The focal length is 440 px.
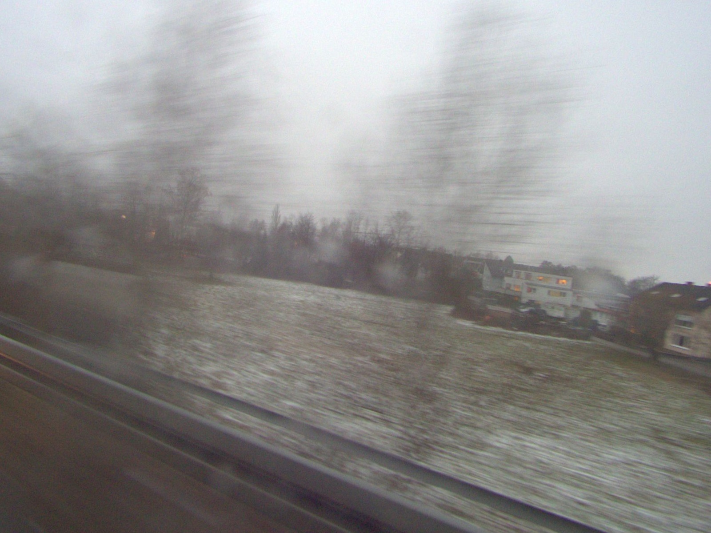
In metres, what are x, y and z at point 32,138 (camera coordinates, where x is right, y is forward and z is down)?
(-8.33, 11.04, -3.18)

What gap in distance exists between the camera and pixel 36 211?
10.7 meters

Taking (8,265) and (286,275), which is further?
(8,265)

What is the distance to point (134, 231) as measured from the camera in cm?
780

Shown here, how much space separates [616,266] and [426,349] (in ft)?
12.6

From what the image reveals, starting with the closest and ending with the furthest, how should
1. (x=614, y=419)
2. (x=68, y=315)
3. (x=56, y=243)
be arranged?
(x=68, y=315) < (x=56, y=243) < (x=614, y=419)

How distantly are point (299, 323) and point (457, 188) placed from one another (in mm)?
4819

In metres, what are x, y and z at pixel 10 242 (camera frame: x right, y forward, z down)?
(-9.57, 11.78, -0.63)

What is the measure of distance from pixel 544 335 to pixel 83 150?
11982mm

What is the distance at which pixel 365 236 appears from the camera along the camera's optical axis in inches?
392

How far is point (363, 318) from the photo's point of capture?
814 cm

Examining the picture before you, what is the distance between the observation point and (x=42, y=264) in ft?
32.1

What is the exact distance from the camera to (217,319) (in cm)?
798

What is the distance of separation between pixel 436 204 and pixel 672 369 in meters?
54.3

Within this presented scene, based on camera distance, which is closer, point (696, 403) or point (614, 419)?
point (614, 419)

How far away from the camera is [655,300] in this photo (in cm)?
5479

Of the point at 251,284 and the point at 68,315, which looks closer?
the point at 68,315

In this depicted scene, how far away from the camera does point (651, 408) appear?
31679mm

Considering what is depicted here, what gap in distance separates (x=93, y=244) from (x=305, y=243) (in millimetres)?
4062

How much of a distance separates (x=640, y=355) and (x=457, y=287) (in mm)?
60231

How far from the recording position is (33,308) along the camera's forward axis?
1128 centimetres

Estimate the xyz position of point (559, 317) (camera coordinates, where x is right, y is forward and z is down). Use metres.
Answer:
(4.10, 9.02, 1.00)

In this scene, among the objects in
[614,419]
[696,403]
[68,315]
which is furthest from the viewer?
[696,403]
